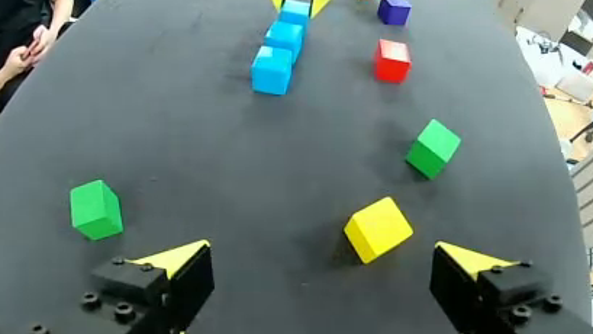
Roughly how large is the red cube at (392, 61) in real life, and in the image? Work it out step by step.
Physical size ≈ 3.6 cm
Edge pixels: (374, 58), (410, 65)
Apparent size = √((410 - 374)² + (65 - 58)²) = 37 px
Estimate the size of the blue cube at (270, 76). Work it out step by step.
Physical size ≈ 4.0 cm
Edge pixels: (268, 92), (275, 49)
Apparent size = √((275 - 268)² + (92 - 49)²) = 44 px
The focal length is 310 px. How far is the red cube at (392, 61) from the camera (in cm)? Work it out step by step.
Distance = focal length × physical size / apparent size = 310 × 3.6 / 37 = 30.2 cm
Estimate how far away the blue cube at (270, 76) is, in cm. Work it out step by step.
Distance = focal length × physical size / apparent size = 310 × 4.0 / 44 = 28.2 cm
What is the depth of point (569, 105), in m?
1.603
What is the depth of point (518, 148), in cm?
27.7
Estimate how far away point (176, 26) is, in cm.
32.3
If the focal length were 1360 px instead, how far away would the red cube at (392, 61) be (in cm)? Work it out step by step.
Distance = focal length × physical size / apparent size = 1360 × 3.6 / 37 = 132.3 cm
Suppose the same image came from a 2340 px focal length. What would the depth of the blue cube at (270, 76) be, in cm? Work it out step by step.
Distance = focal length × physical size / apparent size = 2340 × 4.0 / 44 = 212.7 cm
